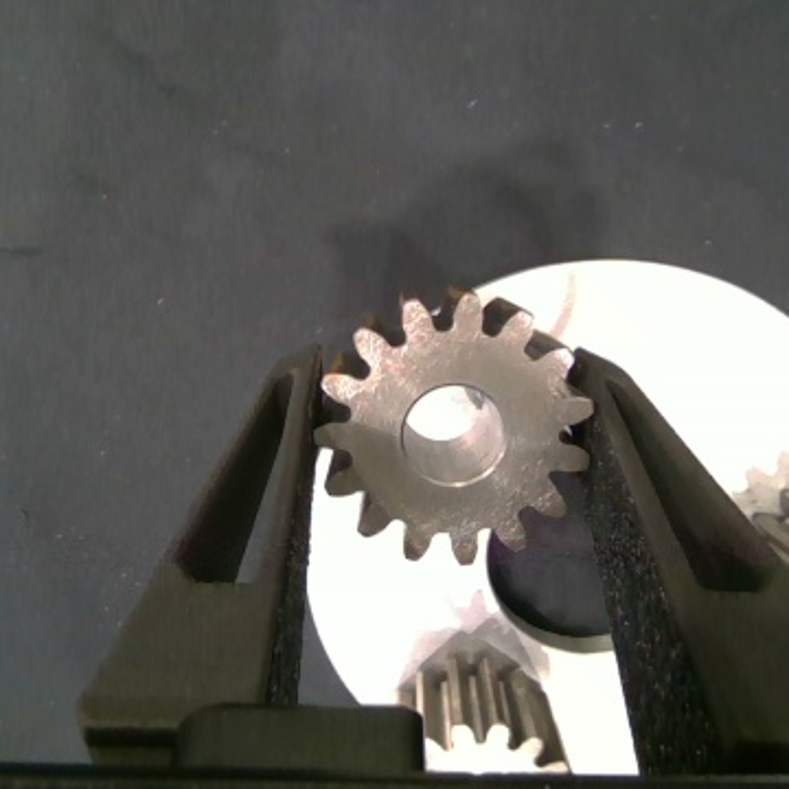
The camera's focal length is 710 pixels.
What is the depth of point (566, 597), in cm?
17.8
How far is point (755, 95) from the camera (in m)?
0.156
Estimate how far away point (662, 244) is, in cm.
16.2
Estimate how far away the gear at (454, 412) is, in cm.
11.1
